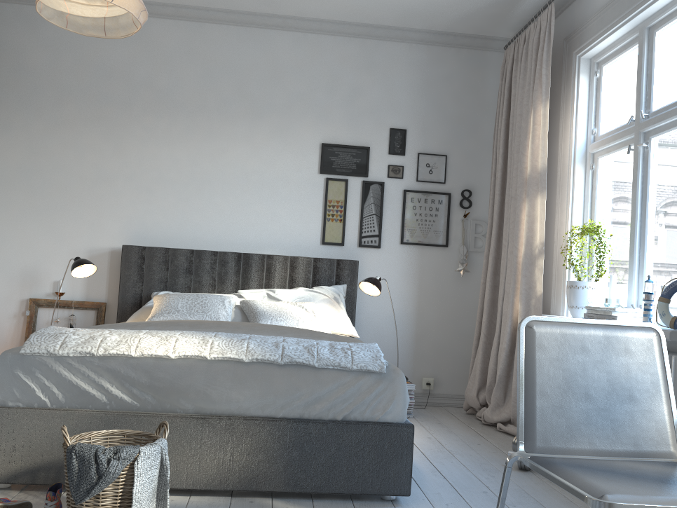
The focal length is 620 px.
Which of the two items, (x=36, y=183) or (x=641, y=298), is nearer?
(x=641, y=298)

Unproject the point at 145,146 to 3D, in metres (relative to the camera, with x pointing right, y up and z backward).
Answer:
(-1.42, 0.79, -4.55)

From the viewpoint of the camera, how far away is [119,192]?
4517mm

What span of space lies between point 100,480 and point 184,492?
0.67 meters

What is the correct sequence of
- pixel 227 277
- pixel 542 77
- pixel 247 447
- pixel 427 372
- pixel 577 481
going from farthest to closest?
pixel 427 372
pixel 227 277
pixel 542 77
pixel 247 447
pixel 577 481

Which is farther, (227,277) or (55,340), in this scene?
(227,277)

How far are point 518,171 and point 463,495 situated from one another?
214cm

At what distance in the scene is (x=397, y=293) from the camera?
15.4 feet

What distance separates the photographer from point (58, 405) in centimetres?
233

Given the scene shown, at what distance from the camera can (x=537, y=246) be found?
12.4 feet

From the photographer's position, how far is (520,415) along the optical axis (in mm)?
1635

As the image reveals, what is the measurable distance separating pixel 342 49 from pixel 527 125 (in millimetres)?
1594

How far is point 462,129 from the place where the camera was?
4.81 meters

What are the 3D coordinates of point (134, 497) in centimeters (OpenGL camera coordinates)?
(-62, -74, -188)

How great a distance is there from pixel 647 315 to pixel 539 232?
3.33 ft

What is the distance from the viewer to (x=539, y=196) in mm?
3759

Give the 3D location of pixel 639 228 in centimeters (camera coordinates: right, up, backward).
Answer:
(157, 13, -326)

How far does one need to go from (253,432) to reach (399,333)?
243cm

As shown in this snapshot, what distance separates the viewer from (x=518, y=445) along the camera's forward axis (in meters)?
1.62

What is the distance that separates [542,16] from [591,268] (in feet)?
5.43

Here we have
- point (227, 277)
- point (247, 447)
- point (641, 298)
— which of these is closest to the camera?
point (247, 447)

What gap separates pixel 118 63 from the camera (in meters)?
4.56

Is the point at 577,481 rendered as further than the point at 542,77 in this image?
No
